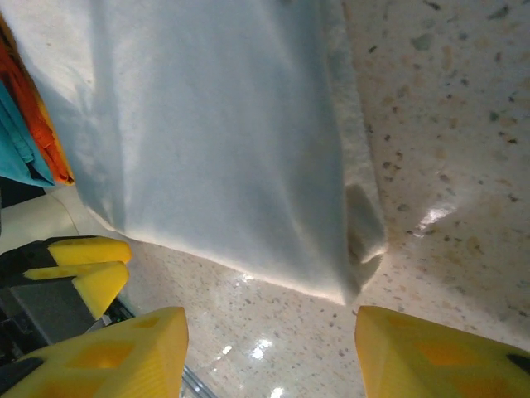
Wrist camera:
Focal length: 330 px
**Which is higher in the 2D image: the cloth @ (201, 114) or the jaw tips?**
the cloth @ (201, 114)

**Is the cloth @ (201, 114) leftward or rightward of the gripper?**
left

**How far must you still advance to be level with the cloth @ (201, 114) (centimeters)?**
5.2 centimeters

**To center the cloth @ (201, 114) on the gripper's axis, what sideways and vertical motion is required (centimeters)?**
left: 2.5 centimeters, up: 4.9 centimeters

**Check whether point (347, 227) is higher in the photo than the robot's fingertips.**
yes

